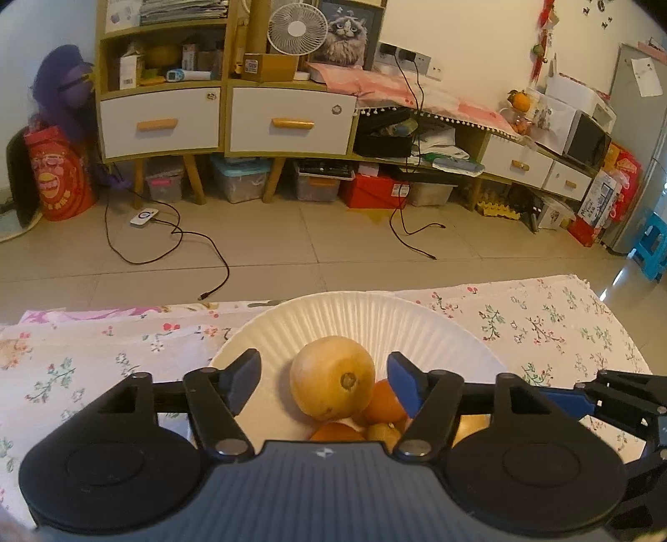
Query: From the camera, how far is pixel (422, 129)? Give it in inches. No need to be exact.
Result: Approximately 37 in.
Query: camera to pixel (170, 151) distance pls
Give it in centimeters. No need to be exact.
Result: Approximately 76 cm.
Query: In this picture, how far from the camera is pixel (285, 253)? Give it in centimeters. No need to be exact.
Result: Approximately 83 cm.
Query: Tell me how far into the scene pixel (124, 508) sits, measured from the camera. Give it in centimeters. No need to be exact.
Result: Approximately 4 cm.
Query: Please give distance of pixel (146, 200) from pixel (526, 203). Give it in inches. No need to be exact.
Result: Approximately 65 in.
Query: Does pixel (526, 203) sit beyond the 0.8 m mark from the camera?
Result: Yes.
